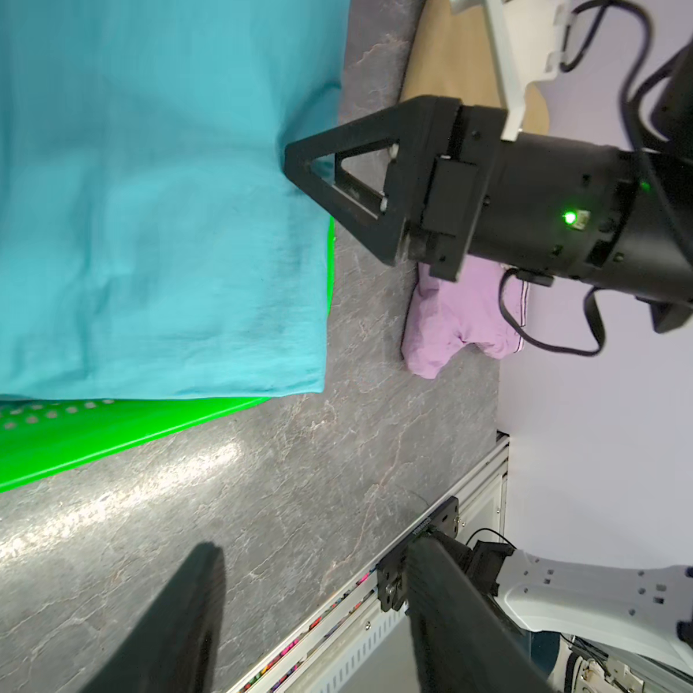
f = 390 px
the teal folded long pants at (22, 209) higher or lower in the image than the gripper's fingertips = higher
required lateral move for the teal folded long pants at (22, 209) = left
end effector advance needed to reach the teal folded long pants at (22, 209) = 9.3 cm
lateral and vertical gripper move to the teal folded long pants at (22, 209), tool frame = left by 11.0 cm / up by 6.3 cm
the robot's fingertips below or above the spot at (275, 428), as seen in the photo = below
